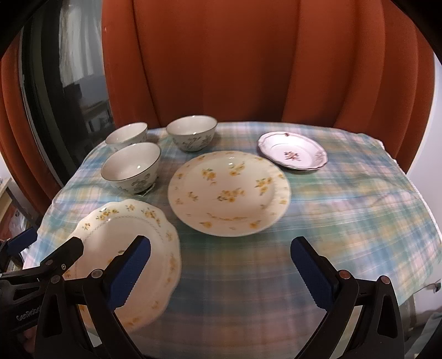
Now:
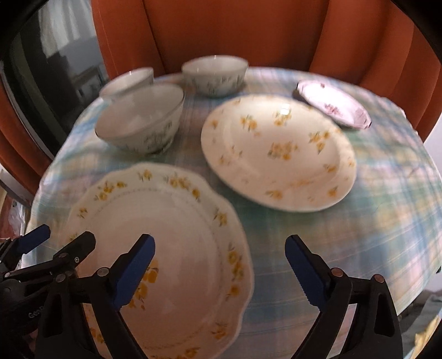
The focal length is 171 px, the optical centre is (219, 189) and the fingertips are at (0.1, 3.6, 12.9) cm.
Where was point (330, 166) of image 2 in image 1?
[264, 205]
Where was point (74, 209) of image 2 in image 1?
[80, 223]
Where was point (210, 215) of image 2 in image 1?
[164, 235]
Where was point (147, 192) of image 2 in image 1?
[131, 218]
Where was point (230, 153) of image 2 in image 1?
[187, 196]
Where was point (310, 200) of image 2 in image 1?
[232, 229]
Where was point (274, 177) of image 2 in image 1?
[215, 214]
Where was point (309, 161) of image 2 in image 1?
[249, 202]
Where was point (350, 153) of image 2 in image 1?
[287, 193]
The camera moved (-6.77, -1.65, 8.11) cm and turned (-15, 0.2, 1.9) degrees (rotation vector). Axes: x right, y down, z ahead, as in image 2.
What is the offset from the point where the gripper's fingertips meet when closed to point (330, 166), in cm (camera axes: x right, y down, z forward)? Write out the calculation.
In image 1: (264, 205)
Lens distortion: too large to triangulate
Depth ≈ 17.8 cm
Right of the camera ≈ 13.7 cm
Down from the camera ≈ -2.8 cm
From the fingertips = (right, down, depth) − fingertips = (13.7, -2.8, 17.8) − (0.1, 3.6, 12.9) = (13.6, -6.4, 4.9) cm
Between the fingers? no
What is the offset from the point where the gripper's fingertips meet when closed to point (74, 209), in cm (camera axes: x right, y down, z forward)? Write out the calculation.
In image 1: (80, 223)
Lens distortion: too large to triangulate
Depth ≈ 14.8 cm
Right of the camera ≈ -17.4 cm
Down from the camera ≈ 2.4 cm
From the fingertips = (right, down, depth) − fingertips = (-17.4, 2.4, 14.8) − (0.1, 3.6, 12.9) = (-17.5, -1.2, 1.9) cm
Between the fingers? no
